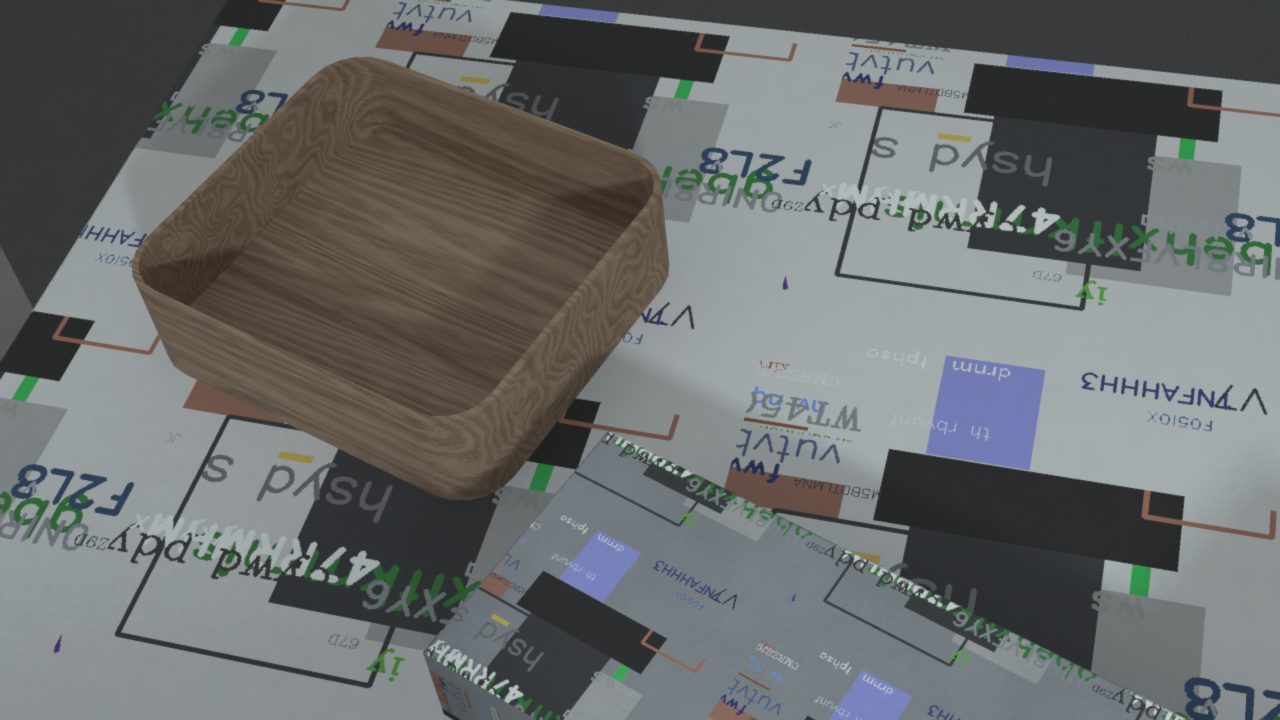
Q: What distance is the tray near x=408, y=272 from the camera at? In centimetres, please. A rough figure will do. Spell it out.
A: Fifty-seven centimetres
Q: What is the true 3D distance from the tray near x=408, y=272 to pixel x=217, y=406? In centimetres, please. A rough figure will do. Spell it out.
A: Seven centimetres
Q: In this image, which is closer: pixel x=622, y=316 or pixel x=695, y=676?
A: Pixel x=695, y=676
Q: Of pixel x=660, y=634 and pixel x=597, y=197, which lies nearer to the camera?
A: Pixel x=660, y=634
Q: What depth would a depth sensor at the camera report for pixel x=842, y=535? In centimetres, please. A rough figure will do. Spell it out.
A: Forty-nine centimetres
